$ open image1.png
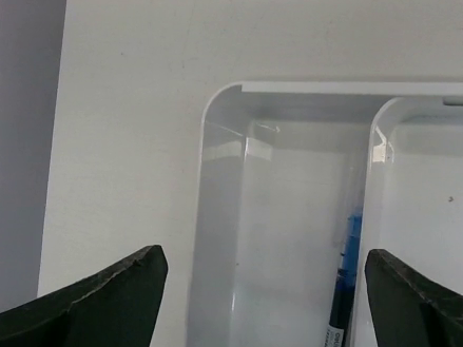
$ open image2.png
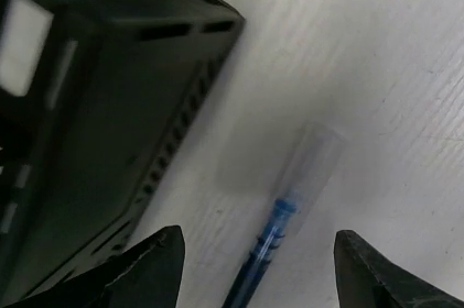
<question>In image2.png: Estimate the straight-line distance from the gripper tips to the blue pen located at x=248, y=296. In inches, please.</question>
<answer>roughly 1.7 inches</answer>
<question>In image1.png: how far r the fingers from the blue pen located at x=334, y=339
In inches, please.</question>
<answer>roughly 3.0 inches</answer>
